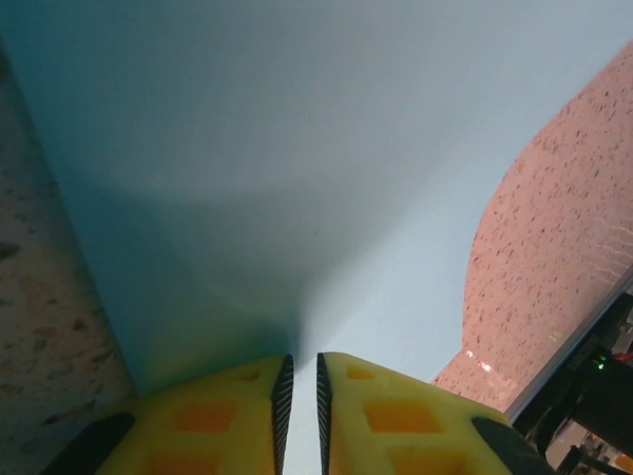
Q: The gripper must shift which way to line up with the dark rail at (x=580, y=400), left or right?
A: right
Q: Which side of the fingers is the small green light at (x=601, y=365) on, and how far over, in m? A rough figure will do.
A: right: 0.24 meters
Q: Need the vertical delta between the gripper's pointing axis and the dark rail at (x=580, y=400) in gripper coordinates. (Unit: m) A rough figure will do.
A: down: 0.20 meters
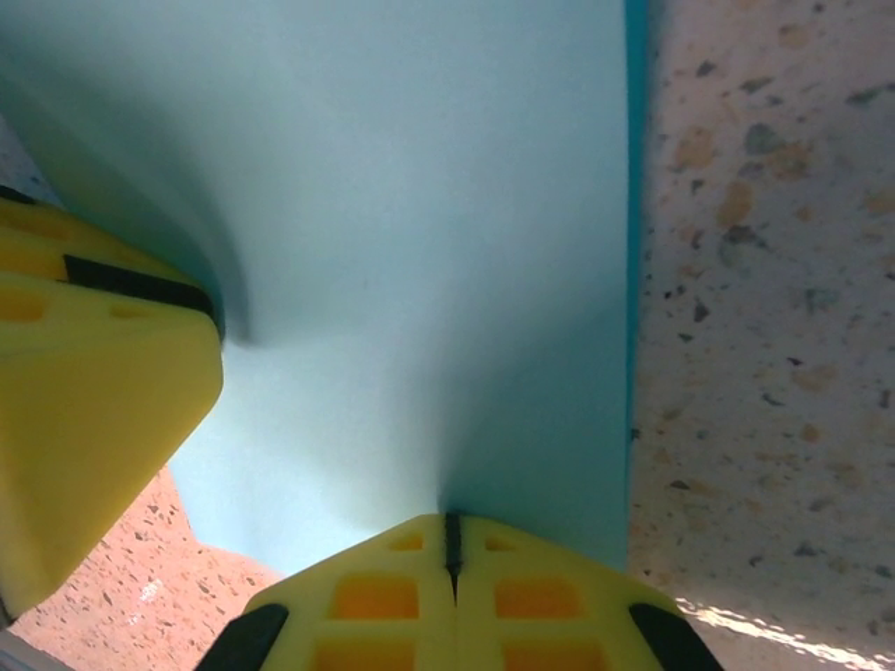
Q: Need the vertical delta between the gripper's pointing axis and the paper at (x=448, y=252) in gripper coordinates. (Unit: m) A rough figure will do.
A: up: 0.05 meters
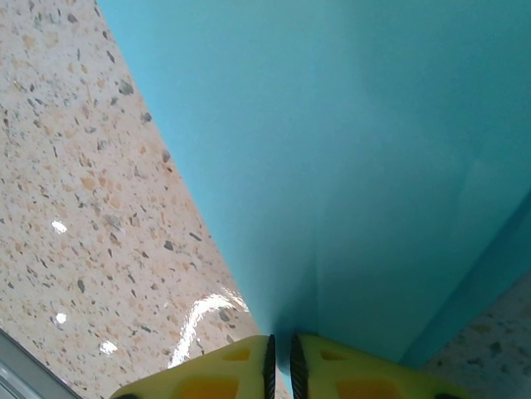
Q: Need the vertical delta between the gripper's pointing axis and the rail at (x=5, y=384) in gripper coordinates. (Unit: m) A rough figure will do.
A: down: 0.09 meters
